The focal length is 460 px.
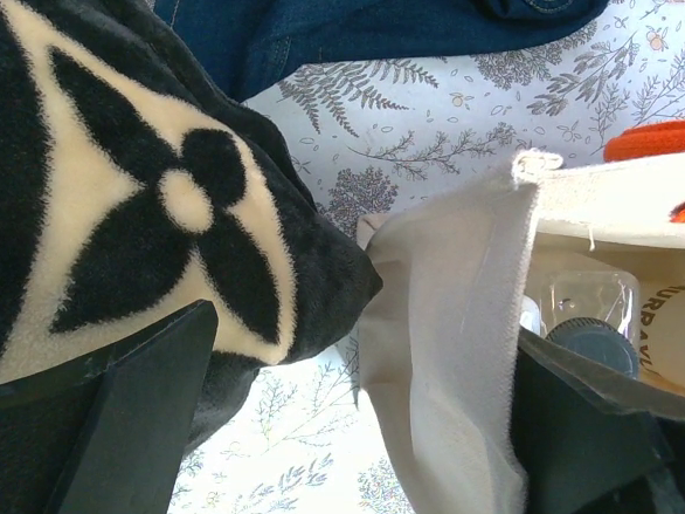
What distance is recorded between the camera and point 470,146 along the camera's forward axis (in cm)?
34.5

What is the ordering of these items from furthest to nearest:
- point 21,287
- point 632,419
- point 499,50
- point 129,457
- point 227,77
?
point 499,50 > point 227,77 > point 21,287 > point 129,457 > point 632,419

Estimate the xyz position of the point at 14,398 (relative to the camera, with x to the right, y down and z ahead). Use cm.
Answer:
(-5.2, 2.3, 7.2)

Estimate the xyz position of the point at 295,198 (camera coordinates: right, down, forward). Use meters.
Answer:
(-0.022, -0.028, 0.215)

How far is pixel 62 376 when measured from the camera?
8.5cm

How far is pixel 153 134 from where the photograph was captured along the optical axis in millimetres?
164

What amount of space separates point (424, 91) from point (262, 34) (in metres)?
0.135

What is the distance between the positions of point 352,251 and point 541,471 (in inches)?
6.21

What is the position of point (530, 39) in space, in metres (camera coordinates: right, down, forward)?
(0.138, -0.160, 0.330)

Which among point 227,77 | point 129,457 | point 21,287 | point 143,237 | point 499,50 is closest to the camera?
point 129,457

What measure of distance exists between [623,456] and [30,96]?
0.555 feet

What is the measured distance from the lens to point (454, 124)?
342 mm

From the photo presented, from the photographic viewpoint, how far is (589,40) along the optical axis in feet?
1.152

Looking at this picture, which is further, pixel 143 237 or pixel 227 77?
pixel 227 77

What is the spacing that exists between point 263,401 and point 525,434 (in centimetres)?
26.8

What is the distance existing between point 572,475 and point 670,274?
0.300m

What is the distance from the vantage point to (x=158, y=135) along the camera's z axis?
0.166 metres

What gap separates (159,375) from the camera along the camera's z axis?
0.107m

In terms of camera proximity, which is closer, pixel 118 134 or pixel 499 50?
pixel 118 134

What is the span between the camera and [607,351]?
0.180m

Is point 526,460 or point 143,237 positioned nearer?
point 526,460

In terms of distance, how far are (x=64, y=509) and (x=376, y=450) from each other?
1.013 feet

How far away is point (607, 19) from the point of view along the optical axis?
35.2 cm
